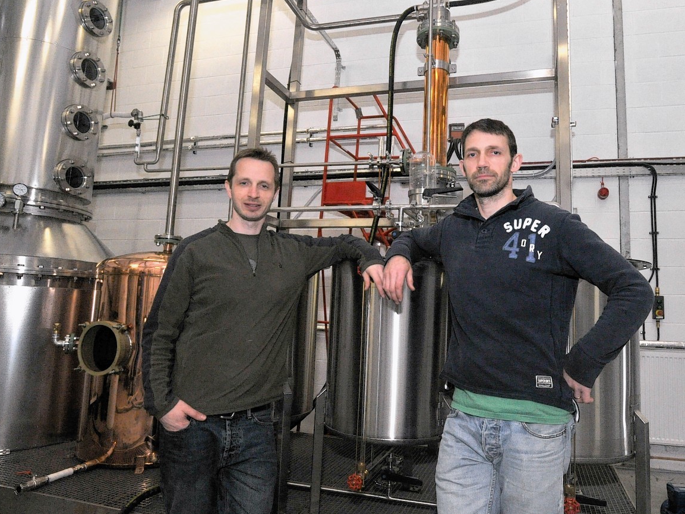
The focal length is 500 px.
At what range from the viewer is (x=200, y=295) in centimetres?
141

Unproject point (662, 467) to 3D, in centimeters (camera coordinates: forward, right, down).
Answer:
(301, 186, 122)

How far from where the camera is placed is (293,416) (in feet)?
7.65

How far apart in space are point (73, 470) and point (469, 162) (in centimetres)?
206

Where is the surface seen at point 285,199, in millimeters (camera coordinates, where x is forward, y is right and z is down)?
(2958, -337, -340)

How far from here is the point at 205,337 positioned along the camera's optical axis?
1390mm

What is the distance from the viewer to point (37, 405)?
2518 mm

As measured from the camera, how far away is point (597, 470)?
2637 mm

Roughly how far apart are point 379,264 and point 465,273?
306 millimetres

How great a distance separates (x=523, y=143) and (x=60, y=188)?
2.89m

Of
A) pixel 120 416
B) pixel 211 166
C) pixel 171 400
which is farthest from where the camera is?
pixel 211 166

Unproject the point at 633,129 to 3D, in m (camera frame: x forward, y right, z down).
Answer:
(3.23, 1.83, -0.80)

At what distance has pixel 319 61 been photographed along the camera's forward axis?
3.86m

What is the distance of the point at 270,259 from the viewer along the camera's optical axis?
1515mm

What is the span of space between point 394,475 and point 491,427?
42.1 inches

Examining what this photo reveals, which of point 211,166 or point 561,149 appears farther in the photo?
point 211,166

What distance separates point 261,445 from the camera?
1.43m

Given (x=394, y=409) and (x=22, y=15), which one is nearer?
(x=394, y=409)

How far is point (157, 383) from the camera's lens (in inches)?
53.1

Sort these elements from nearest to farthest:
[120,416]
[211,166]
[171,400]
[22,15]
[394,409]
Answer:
[171,400] < [394,409] < [120,416] < [22,15] < [211,166]

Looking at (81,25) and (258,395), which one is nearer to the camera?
(258,395)

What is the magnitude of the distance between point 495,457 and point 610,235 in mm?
2451

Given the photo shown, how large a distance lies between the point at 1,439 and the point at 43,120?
1.71 meters
